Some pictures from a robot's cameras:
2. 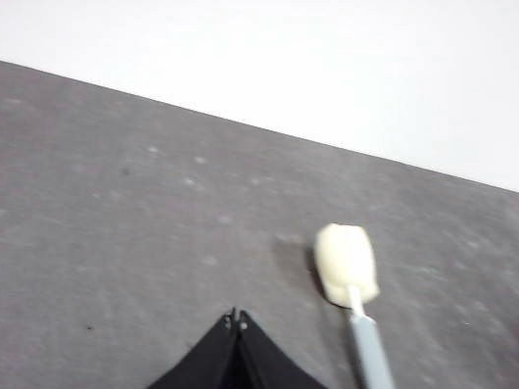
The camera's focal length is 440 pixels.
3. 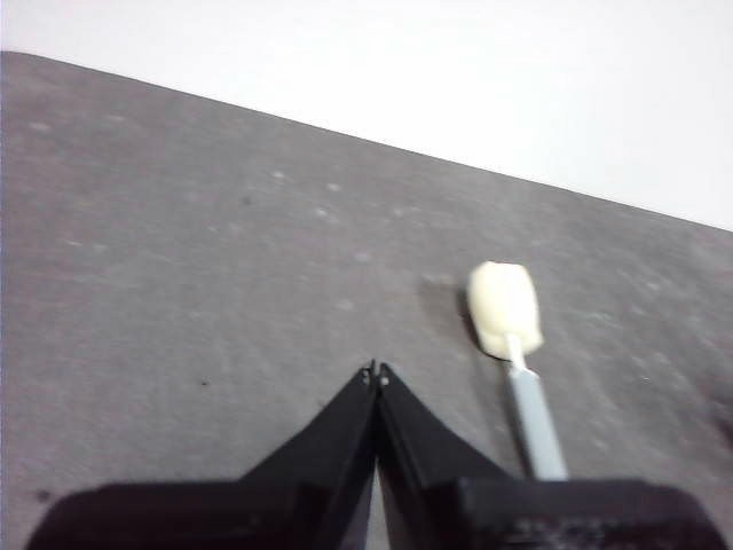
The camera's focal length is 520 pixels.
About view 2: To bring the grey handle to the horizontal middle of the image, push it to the left.
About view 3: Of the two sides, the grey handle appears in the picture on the right.
